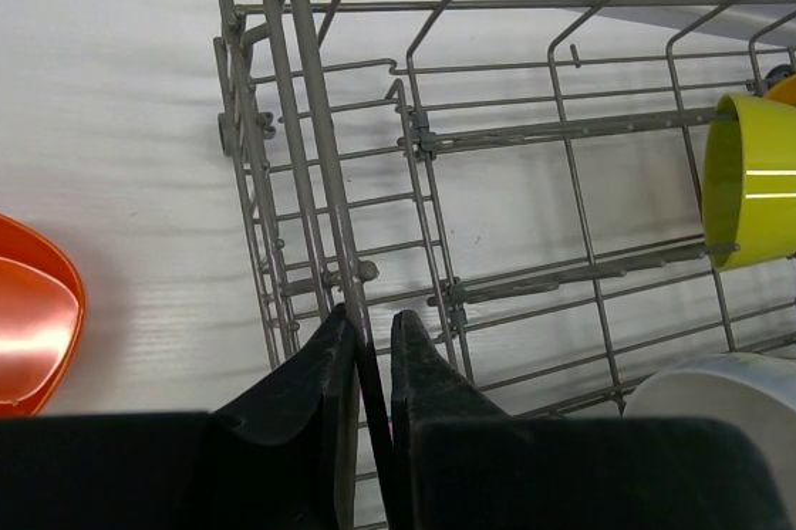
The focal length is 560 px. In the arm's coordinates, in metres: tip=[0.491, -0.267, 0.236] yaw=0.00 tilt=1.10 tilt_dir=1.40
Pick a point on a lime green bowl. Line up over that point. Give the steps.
Lime green bowl: pixel (766, 171)
Going straight down, the gripper lands at: (289, 344)
Error right in the image ≈ 0.246 m
Error up in the image ≈ 0.092 m
Image right, in the arm's axes = (cos(yaw), sin(yaw)) = (cos(0.00), sin(0.00)) = (1.000, 0.000)
Image up, in the arm's axes = (-sin(yaw), cos(yaw)) = (0.000, 1.000)
Move = error right * image right + error up * image up = 0.246 * (1.000, 0.000) + 0.092 * (0.000, 1.000) = (0.246, 0.092) m
Target = tip + move = (0.491, -0.267) + (0.246, 0.092) = (0.737, -0.175) m
Distance to move = sqrt(0.246^2 + 0.092^2) = 0.263 m
Lined up to begin with (within 0.02 m)? 0.263 >= 0.02, so no
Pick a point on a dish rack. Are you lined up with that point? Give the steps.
Dish rack: pixel (414, 154)
Going straight down, the gripper lands at: (289, 344)
Error right in the image ≈ 0.074 m
Error up in the image ≈ 0.122 m
Image right, in the arm's axes = (cos(yaw), sin(yaw)) = (cos(0.00), sin(0.00)) = (1.000, 0.000)
Image up, in the arm's axes = (-sin(yaw), cos(yaw)) = (0.000, 1.000)
Move = error right * image right + error up * image up = 0.074 * (1.000, 0.000) + 0.122 * (0.000, 1.000) = (0.074, 0.122) m
Target = tip + move = (0.491, -0.267) + (0.074, 0.122) = (0.565, -0.145) m
Distance to move = sqrt(0.074^2 + 0.122^2) = 0.143 m
Lined up (within 0.02 m)? 0.143 >= 0.02, so no
